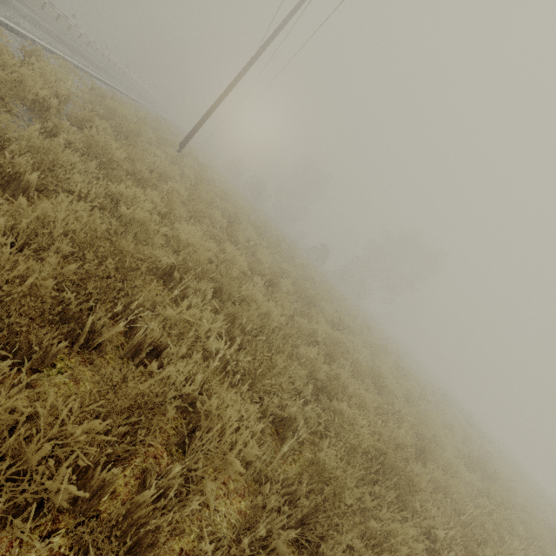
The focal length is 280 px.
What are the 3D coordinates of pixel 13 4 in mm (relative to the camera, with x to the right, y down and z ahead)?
(-9508, -9820, 9992)

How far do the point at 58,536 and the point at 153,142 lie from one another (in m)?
11.2

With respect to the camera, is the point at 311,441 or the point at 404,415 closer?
the point at 311,441

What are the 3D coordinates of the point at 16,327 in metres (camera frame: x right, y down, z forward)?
(-1.55, 0.30, 1.65)

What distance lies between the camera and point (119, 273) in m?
2.78

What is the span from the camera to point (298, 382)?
325 cm

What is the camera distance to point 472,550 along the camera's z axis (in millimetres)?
3727

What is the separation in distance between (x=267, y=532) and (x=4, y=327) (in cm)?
212

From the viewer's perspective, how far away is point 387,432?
14.2 ft

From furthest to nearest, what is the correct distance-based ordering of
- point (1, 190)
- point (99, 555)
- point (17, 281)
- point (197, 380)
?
point (1, 190), point (197, 380), point (17, 281), point (99, 555)

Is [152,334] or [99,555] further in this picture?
[152,334]

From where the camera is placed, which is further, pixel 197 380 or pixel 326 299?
pixel 326 299

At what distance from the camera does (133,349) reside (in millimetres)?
2416

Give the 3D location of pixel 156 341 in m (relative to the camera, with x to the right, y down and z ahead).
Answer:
(-1.13, 0.60, 2.60)

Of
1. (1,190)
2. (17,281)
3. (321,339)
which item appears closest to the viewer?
(17,281)

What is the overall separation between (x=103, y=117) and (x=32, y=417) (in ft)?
27.8

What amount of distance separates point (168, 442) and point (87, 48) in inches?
1192

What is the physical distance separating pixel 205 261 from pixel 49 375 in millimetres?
2415

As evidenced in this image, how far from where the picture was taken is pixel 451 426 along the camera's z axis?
34.0 feet

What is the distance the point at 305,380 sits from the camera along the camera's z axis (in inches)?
167

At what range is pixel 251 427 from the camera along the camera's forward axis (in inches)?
99.3
